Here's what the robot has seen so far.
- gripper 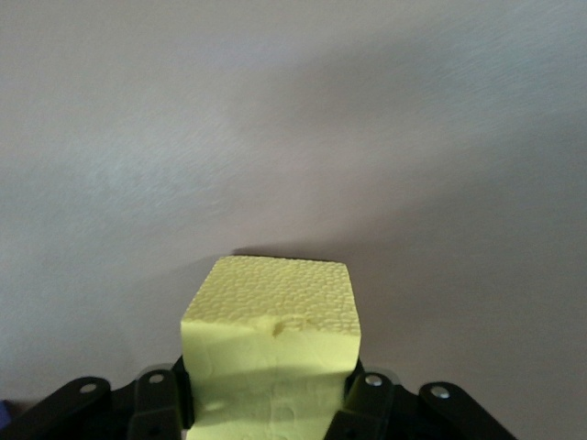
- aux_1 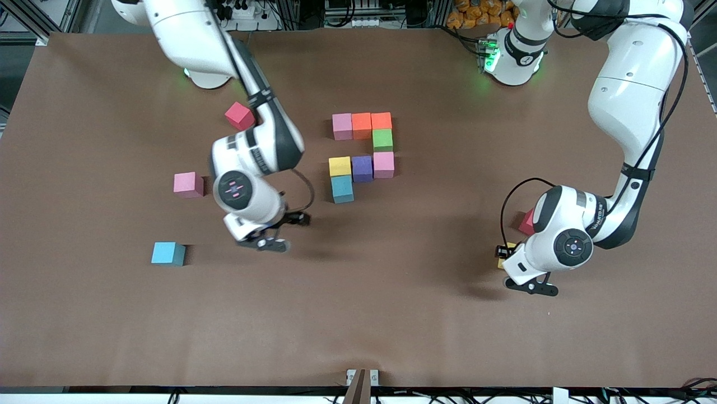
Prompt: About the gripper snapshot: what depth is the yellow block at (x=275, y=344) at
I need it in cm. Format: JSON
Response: {"result_cm": 11.6}

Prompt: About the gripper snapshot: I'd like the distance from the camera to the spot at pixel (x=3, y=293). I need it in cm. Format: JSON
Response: {"result_cm": 19.2}

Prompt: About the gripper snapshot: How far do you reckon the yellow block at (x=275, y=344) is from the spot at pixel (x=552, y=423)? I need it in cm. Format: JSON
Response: {"result_cm": 18.2}

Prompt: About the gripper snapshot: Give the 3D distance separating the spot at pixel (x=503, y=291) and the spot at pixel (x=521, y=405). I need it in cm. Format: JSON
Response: {"result_cm": 7.1}

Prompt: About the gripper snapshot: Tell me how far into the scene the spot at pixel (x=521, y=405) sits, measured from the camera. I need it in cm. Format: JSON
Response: {"result_cm": 19.3}

